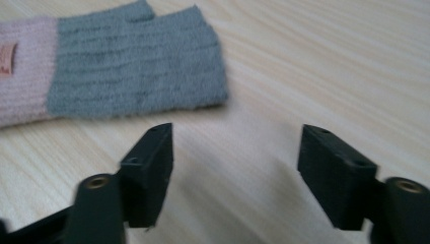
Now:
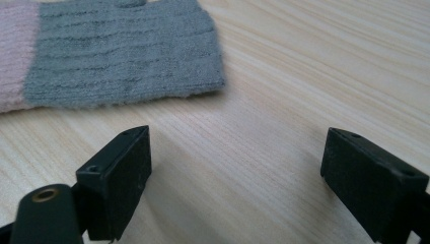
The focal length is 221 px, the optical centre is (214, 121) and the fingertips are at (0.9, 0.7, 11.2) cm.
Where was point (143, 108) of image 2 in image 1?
[154, 118]
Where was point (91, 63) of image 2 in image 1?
[106, 77]
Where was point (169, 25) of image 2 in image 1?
[177, 40]
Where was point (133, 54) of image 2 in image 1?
[143, 68]
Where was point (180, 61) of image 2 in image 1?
[186, 75]
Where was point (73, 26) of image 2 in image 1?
[88, 42]
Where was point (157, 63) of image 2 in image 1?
[166, 77]
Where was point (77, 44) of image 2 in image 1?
[93, 59]
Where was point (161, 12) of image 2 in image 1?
[169, 27]
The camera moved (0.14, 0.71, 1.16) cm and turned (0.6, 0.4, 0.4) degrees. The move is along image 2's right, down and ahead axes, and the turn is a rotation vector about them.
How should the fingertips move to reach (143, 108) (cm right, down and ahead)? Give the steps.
Same point in image 1: (154, 118)
Lens distortion: small
Without the rotation = (154, 118) rotated by (-0.6, -0.4, -0.4) degrees = (152, 121)
Parallax in y = 121 - 108 = 13 px
Pixels from centre = 121 - 121 = 0 px
Depth = (focal length × move down - pixels from centre × move ahead) / parallax = (221 × 0.71 - 0 × 1.16) / 13 = (156.91 - 0) / 13 = 156.91 / 13 = 12.1 cm
Right of the camera = (x - centre x) × depth / focal length = (143 - 214) × 12.1 / 221 = -3.9 cm
Down from the camera = (y - centre y) × depth / focal length = (108 - 121) × 12.1 / 221 = -0.7 cm
From the fingertips = (right, down, depth) - fingertips = (-3.9, -0.7, 12.1) - (0.9, 0.7, 11.2) = (-4.8, -1.4, 0.9) cm
Between the fingers? maybe
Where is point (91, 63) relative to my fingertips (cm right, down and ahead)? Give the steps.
Same point in image 1: (106, 77)
Lens distortion: small
Without the rotation = (106, 77) rotated by (-0.6, -0.4, -0.4) degrees = (104, 80)
Parallax in y = 80 - 63 = 17 px
Pixels from centre = 80 - 121 = -41 px
Depth = (focal length × move down - pixels from centre × move ahead) / parallax = (221 × 0.71 - (-41) × 1.16) / 17 = (156.91 - (-47.56)) / 17 = 204.47 / 17 = 12.0 cm
Right of the camera = (x - centre x) × depth / focal length = (91 - 214) × 12.0 / 221 = -6.7 cm
Down from the camera = (y - centre y) × depth / focal length = (63 - 121) × 12.0 / 221 = -3.1 cm
From the fingertips = (right, down, depth) - fingertips = (-6.7, -3.1, 12.0) - (0.9, 0.7, 11.2) = (-7.6, -3.8, 0.8) cm
Between the fingers? no
